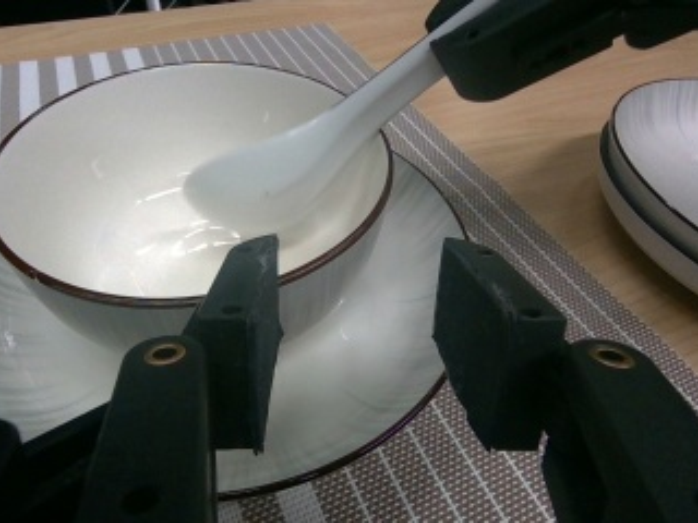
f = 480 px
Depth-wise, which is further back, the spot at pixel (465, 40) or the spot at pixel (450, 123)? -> My answer is the spot at pixel (450, 123).
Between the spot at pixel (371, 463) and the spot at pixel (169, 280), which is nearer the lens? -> The spot at pixel (371, 463) is in front.
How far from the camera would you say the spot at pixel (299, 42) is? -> Somewhere near 0.365 m.
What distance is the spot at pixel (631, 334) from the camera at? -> 0.200 m.
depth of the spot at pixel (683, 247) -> 0.190 m or so.
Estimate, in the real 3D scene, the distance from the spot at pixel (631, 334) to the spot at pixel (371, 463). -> Straight line: 0.122 m.
